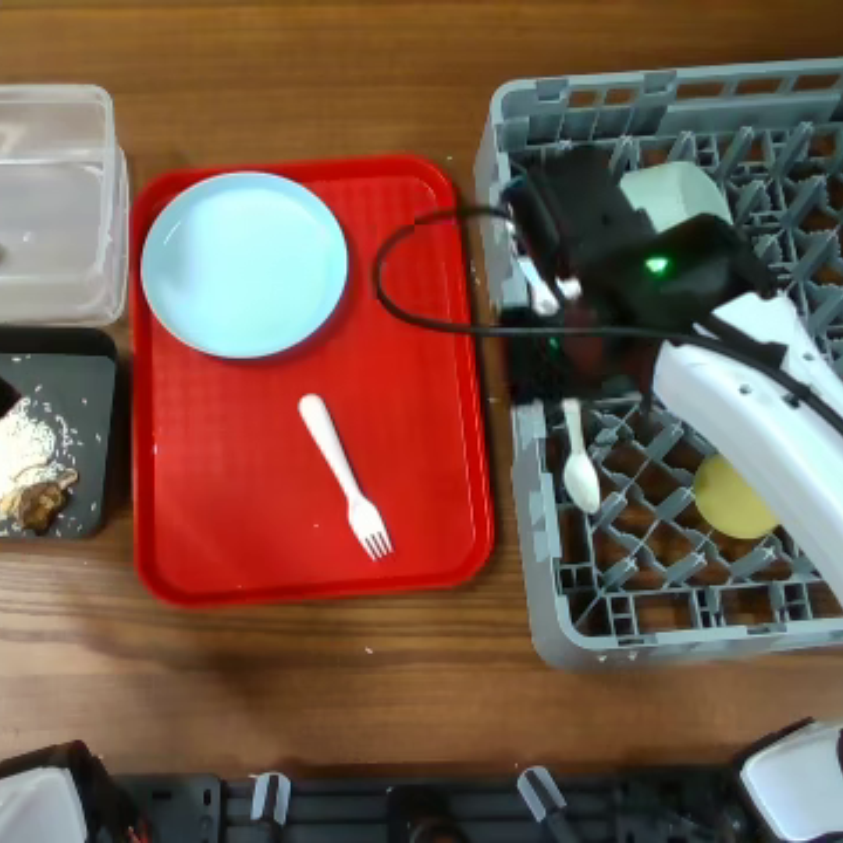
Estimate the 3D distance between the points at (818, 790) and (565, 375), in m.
0.273
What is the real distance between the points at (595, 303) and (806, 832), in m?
0.348
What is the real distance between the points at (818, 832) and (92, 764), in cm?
45.2
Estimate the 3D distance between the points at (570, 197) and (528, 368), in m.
0.145
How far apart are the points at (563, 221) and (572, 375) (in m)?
0.115
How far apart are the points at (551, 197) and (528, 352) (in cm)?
13.7
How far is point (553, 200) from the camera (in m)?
0.572
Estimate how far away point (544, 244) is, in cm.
59.6
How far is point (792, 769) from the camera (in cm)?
60.4
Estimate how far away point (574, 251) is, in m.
0.567
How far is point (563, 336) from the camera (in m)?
0.627
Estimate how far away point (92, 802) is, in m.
0.699
